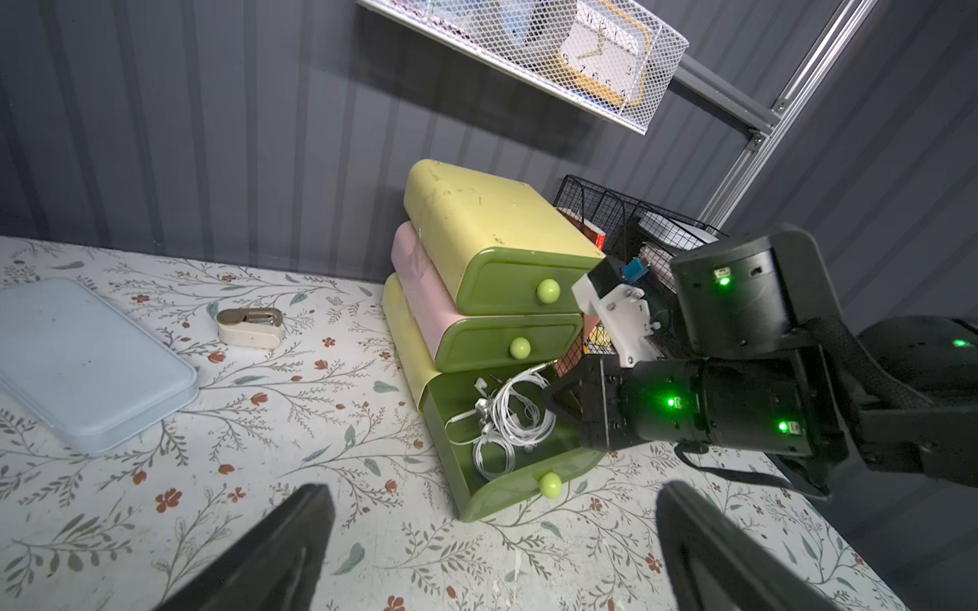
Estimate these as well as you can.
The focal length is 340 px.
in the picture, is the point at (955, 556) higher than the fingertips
no
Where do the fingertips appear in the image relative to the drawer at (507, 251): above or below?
below
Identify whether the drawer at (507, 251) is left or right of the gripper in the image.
right
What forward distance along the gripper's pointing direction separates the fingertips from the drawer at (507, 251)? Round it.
roughly 0.23 m
